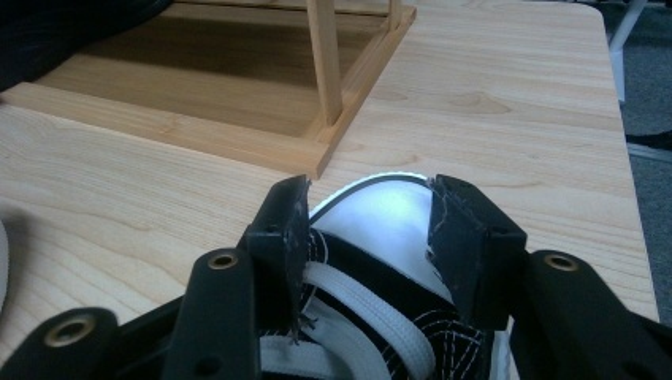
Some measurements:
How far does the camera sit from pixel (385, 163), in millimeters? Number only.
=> 200
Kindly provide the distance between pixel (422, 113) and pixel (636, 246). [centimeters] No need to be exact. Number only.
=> 13
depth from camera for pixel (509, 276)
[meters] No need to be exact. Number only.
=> 0.07
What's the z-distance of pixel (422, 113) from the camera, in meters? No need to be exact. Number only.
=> 0.23
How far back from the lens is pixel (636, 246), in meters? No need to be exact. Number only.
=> 0.15
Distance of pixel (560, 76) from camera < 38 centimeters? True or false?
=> true
